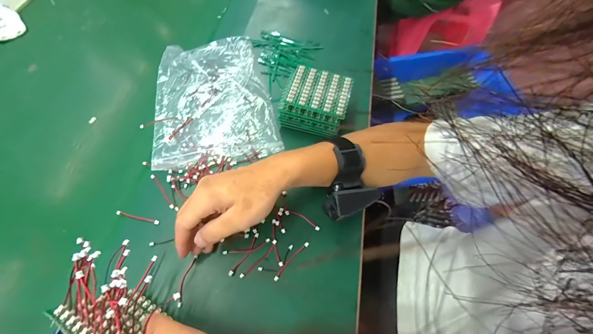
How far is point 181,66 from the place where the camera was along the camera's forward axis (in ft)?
1.466

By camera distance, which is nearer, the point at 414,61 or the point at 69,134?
the point at 69,134

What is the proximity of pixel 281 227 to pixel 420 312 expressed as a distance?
27.4 cm

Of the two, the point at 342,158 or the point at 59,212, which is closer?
the point at 342,158

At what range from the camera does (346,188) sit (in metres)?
0.314

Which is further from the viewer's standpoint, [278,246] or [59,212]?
[59,212]

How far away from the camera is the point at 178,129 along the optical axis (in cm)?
39.4

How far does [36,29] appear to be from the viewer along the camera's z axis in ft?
1.681

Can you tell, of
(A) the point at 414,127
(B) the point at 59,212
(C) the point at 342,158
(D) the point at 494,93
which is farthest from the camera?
(D) the point at 494,93

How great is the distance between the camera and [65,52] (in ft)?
1.767

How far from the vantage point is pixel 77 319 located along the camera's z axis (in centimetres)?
20.8

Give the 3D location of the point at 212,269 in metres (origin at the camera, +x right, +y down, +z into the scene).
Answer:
(-0.097, 0.119, 0.311)

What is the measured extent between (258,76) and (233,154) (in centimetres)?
15.5

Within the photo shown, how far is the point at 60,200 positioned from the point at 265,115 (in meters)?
0.540

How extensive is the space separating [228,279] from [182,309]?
56 mm

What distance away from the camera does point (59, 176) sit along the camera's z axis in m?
0.601

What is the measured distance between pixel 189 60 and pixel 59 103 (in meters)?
0.336

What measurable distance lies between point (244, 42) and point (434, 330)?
1.850 ft

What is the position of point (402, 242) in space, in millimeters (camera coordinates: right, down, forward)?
(193, 137, 492)

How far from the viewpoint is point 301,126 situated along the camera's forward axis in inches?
15.65

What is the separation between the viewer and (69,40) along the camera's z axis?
0.539m

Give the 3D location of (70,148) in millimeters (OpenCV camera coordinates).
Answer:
(-500, -42, 596)

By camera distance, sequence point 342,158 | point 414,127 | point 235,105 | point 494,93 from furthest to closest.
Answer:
point 494,93 > point 235,105 > point 414,127 > point 342,158
